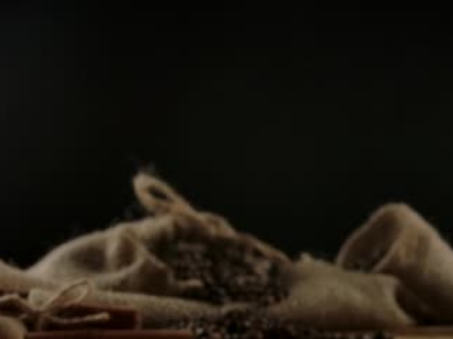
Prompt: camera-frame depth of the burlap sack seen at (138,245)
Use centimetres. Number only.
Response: 63.9

